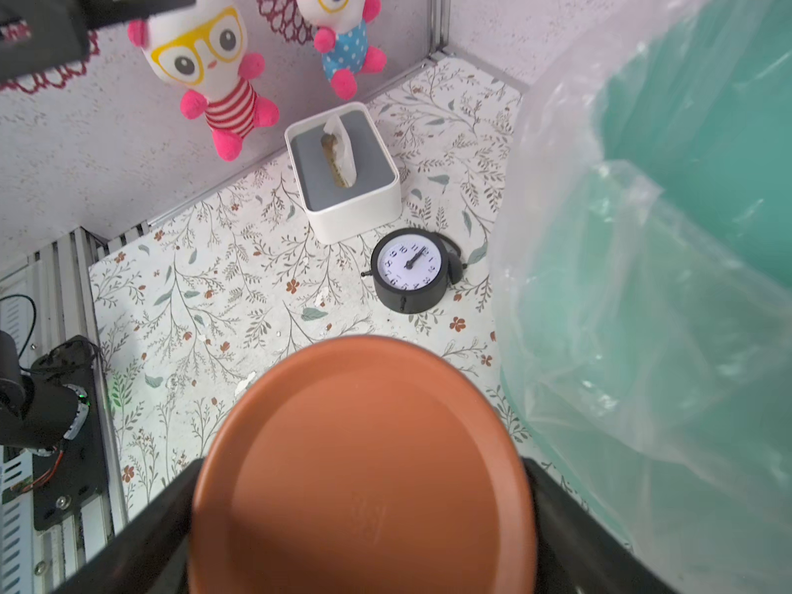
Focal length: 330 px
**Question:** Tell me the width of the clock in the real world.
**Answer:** Width-wise, the clock comes in at 9.8 cm.

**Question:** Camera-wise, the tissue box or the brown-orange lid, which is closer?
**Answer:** Of the tissue box and the brown-orange lid, the shallower in depth is the brown-orange lid.

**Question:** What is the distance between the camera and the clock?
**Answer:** The camera is separated from the clock by 37.6 cm.

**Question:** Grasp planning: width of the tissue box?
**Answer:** The real-world width of the tissue box is close to 12.5 cm.

